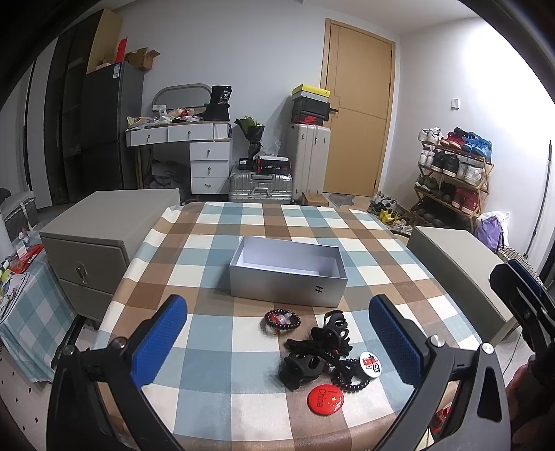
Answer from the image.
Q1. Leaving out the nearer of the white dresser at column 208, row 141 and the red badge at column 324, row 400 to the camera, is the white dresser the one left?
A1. yes

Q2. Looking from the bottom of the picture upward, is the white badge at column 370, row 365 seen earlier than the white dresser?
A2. yes

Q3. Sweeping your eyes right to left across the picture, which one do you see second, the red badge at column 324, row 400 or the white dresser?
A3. the white dresser

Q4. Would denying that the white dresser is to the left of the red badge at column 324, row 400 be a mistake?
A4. yes

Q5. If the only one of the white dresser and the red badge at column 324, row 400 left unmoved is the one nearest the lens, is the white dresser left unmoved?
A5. no

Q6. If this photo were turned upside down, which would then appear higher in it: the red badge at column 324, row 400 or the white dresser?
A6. the red badge

